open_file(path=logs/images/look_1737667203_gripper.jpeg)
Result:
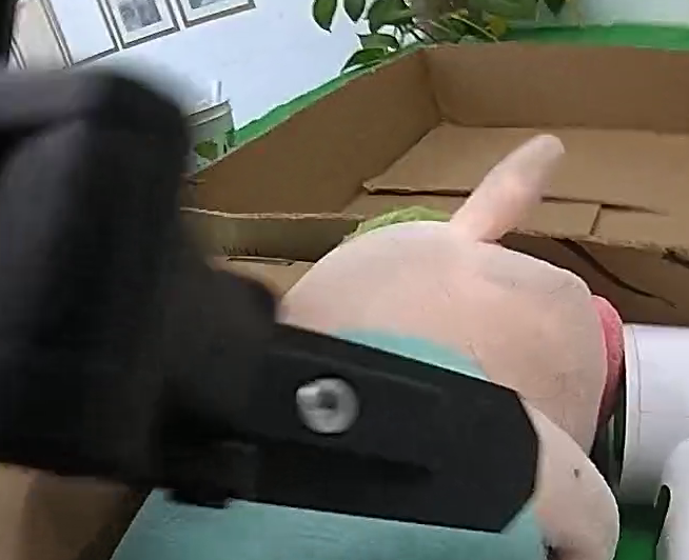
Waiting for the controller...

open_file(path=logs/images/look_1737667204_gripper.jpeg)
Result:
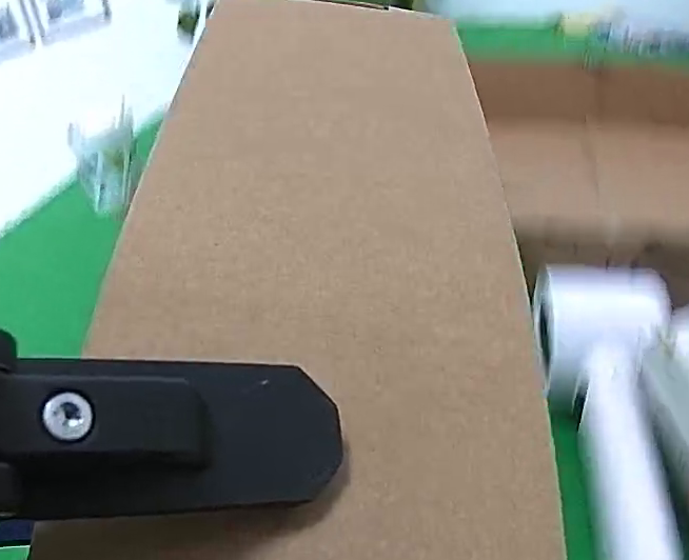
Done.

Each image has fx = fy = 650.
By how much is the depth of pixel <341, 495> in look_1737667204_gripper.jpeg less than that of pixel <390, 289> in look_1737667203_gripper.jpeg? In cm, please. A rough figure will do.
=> 3 centimeters
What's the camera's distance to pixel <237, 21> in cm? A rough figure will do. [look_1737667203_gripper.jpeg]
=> 170 centimeters
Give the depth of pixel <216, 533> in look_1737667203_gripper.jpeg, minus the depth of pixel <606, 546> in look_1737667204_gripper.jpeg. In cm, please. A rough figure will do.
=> -12 centimeters
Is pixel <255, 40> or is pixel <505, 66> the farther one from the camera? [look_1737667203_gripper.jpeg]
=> pixel <255, 40>
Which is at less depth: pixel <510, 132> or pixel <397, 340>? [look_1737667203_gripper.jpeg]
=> pixel <397, 340>
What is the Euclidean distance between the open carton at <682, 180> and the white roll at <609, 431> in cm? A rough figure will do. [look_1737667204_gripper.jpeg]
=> 36 centimeters
